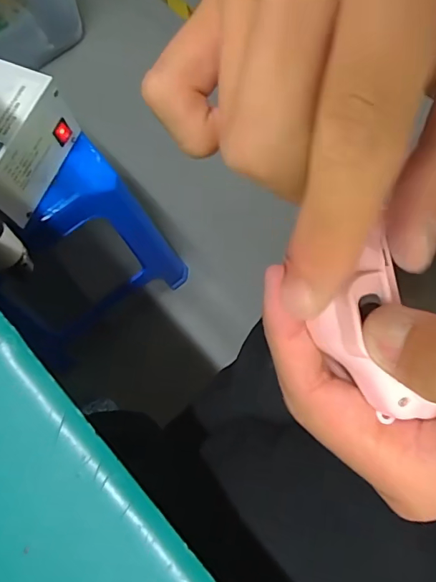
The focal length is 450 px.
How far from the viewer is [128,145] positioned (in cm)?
123.7

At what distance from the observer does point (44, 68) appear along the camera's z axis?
117.8cm

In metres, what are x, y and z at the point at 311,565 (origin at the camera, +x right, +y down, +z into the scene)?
(0.058, 0.165, 0.278)

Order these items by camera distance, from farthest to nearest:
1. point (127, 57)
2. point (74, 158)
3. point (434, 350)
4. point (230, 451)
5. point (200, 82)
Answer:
1. point (127, 57)
2. point (74, 158)
3. point (230, 451)
4. point (200, 82)
5. point (434, 350)

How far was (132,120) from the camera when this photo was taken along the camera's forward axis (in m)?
1.28

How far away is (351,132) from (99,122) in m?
1.23

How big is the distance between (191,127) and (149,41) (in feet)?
4.59

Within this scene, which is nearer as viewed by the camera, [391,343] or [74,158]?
[391,343]

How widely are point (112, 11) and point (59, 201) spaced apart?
92.8 centimetres

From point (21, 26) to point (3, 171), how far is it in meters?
0.78

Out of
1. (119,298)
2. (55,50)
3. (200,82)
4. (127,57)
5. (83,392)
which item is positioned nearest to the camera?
(200,82)

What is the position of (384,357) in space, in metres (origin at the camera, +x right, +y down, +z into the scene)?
(0.046, 0.018, 0.121)

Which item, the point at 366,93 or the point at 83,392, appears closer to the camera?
the point at 366,93

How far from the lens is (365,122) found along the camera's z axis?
0.09 meters

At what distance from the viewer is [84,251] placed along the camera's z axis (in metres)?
0.96

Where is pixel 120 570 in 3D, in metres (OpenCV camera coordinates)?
(-0.057, 0.168, 0.286)

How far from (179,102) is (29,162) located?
47.2 centimetres

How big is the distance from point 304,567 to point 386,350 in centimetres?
21.6

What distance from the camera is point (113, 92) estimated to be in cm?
126.5

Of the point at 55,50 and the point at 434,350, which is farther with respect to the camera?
the point at 55,50

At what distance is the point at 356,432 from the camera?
5.38 inches

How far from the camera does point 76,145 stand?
619mm

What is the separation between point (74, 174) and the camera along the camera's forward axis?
61.7 cm
